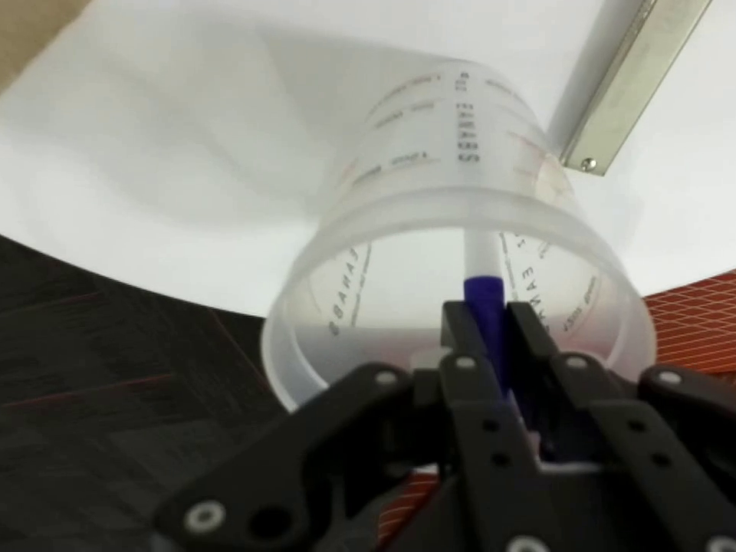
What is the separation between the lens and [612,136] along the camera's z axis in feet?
0.677

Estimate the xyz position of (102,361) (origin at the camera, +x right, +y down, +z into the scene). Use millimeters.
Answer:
(-738, 238, 1588)

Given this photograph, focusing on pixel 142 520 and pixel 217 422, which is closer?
pixel 217 422

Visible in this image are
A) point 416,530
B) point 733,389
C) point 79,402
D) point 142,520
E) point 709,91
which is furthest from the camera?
point 142,520

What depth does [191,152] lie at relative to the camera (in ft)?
0.756

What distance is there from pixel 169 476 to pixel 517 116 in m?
2.150

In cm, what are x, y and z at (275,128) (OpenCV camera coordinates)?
(-3.6, -5.7, 22.0)

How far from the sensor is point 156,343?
59.91 inches

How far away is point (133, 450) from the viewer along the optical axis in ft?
6.292

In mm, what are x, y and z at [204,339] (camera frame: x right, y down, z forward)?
(-431, 167, 1498)

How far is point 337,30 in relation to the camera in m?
0.192

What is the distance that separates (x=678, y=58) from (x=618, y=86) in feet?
0.071

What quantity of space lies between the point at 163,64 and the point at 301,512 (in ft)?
0.577

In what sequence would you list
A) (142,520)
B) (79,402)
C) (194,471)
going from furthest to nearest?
(142,520) > (194,471) > (79,402)

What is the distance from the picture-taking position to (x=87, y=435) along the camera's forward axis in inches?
73.43

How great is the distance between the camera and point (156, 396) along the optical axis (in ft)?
5.555

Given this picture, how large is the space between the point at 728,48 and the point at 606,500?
0.173m

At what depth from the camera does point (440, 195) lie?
124 millimetres

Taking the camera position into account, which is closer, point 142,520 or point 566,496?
point 566,496

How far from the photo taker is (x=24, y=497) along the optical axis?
223.2cm

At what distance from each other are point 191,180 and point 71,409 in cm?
180.1

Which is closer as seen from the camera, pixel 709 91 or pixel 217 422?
pixel 709 91

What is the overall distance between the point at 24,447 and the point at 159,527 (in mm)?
2256
